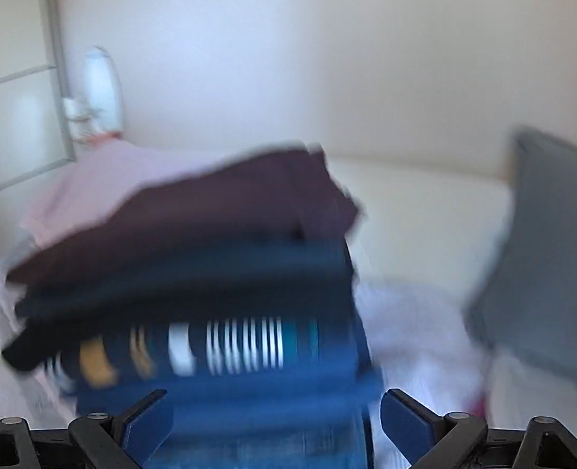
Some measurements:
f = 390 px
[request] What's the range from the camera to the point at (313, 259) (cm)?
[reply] 34.9
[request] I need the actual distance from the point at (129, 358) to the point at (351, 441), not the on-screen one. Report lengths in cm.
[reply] 28.9
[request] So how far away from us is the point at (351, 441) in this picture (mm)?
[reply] 434
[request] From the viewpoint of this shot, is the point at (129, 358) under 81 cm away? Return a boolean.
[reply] true
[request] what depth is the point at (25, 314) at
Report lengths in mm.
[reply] 341
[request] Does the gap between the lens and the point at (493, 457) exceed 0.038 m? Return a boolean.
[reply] true
